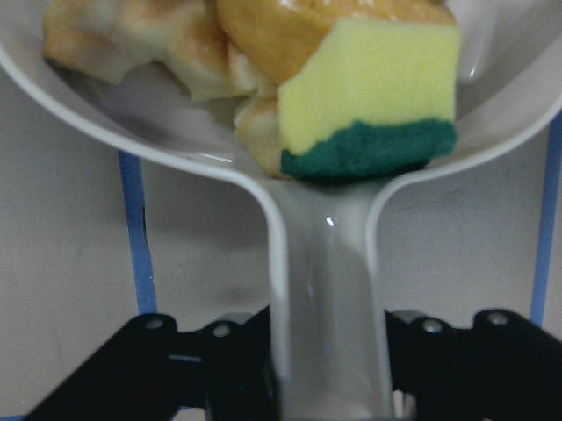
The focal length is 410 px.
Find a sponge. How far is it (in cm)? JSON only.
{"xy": [367, 107], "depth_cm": 11.8}
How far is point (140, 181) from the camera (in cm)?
20.8
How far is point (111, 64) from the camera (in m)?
0.161
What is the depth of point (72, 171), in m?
0.202
